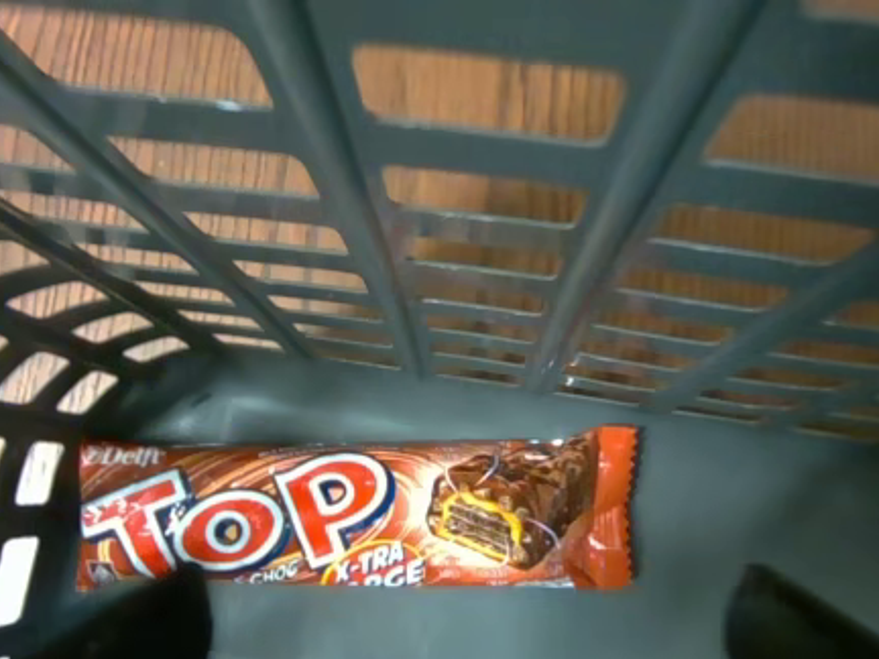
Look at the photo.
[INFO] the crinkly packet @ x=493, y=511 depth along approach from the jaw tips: 3 inches.
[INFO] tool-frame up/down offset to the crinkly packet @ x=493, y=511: 2 inches down.
